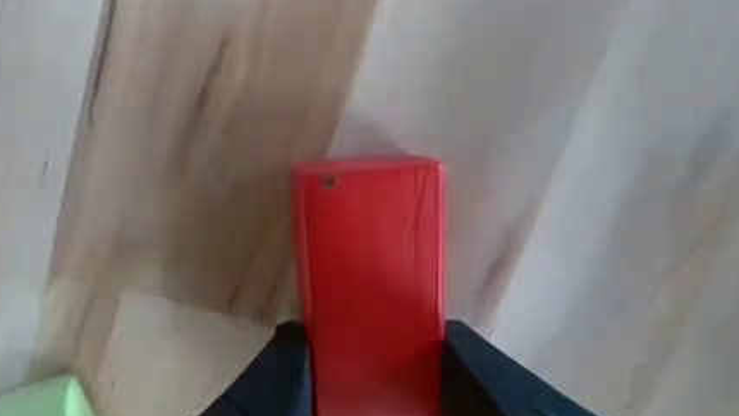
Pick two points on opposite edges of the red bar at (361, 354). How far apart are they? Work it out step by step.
Real size ≈ 2.2 cm
Opposite edges: (311, 354), (440, 354)
Size in pixels = 440 - 311 = 129 px
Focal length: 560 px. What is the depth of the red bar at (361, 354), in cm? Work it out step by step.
Depth = focal length * real size / size in pixels = 560 * 2.2 / 129 = 9.6 cm
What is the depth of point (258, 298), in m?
0.114
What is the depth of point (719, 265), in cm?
12.5
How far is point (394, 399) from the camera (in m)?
0.094
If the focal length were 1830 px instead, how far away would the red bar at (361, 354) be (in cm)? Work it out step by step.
Depth = focal length * real size / size in pixels = 1830 * 2.2 / 129 = 31.2 cm
